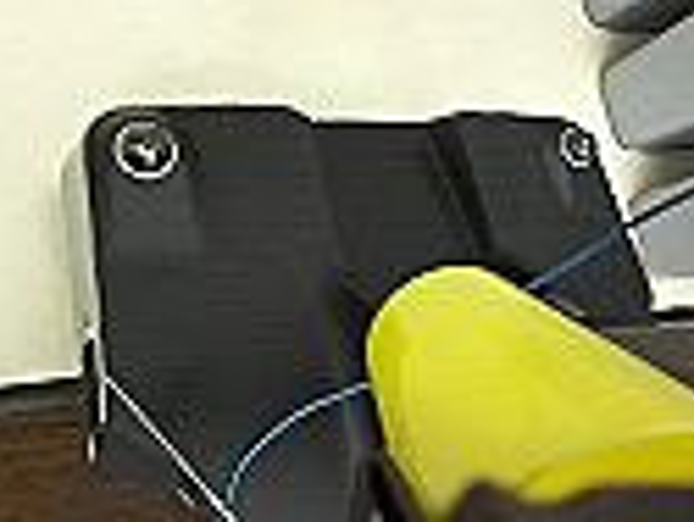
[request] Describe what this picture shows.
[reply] A close-up of a black, plate-like object with round fittings at its upper corners, with a rounded yellow object and a thin blue cable in front of it, and a pale surface and grey blocky shapes behind.
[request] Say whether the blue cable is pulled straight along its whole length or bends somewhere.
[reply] It bends, curving downward at its lower left part.
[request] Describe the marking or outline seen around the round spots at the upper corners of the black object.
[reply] Each round spot is outlined by a pale, whitish ring.
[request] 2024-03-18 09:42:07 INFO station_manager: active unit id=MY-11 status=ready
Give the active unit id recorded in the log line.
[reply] MY-11
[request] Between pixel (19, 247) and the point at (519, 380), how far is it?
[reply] About 675 millimetres, straight-line.
